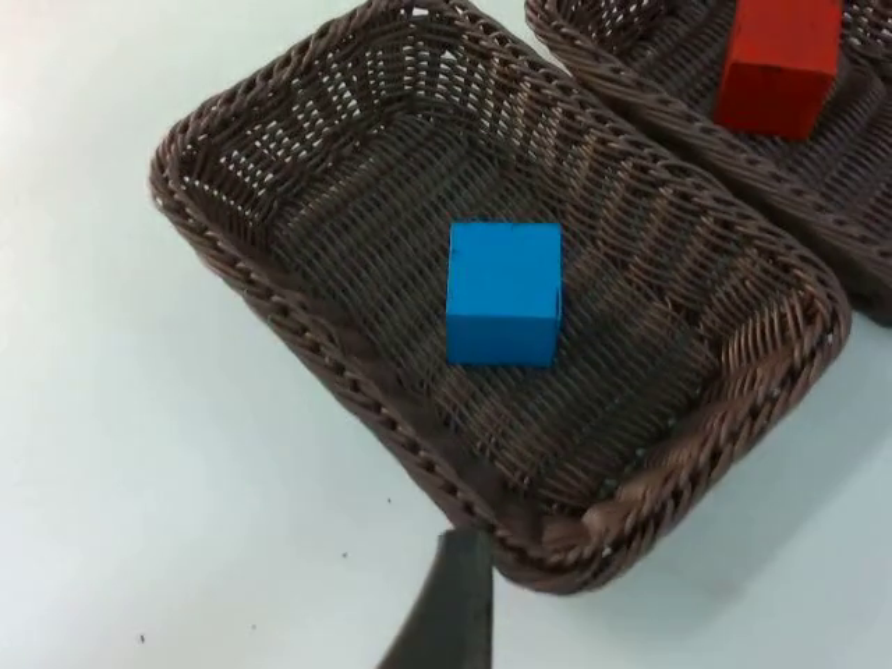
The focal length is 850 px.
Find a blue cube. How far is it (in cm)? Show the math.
Pixel: (503, 296)
Edges: (502, 364), (505, 223)
Apparent size = sqrt((505 - 502)^2 + (364 - 223)^2) = 141 px
Physical size ≈ 6.5 cm
Depth = focal length * physical size / apparent size = 850 * 6.5 / 141 = 39.2 cm
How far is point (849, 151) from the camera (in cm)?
45.2
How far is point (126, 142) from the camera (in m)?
0.49
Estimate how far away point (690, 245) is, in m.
0.40
